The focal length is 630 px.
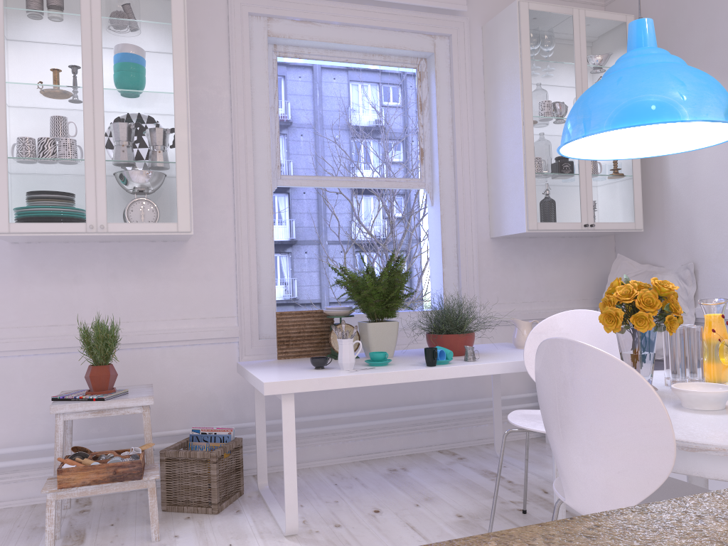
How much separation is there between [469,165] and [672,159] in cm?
119

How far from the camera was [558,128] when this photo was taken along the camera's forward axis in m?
3.60

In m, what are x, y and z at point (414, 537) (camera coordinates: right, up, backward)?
(0.20, -1.01, -2.42)

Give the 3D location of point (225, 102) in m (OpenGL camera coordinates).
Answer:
(-0.74, 0.91, -3.37)

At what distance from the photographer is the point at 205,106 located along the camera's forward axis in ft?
10.9

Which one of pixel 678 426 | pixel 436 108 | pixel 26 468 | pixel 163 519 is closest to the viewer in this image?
pixel 678 426

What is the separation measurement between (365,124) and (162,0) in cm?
134

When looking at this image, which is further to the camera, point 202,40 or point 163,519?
point 202,40

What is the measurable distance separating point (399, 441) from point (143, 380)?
146 centimetres

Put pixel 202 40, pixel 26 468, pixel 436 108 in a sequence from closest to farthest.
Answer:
pixel 26 468
pixel 202 40
pixel 436 108

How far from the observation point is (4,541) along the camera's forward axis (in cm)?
252

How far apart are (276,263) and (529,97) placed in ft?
12.7

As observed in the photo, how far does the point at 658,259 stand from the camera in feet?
12.6

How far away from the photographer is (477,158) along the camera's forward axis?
3.87 metres

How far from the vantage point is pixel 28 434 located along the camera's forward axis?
9.90 ft

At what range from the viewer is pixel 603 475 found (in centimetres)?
133

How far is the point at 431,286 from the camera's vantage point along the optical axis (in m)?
3.96

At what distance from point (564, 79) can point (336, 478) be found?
2.54 m

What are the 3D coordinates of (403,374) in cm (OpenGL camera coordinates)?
(16, -41, -257)

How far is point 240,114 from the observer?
3390 millimetres

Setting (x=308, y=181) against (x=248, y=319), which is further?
(x=308, y=181)

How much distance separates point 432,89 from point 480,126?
37cm
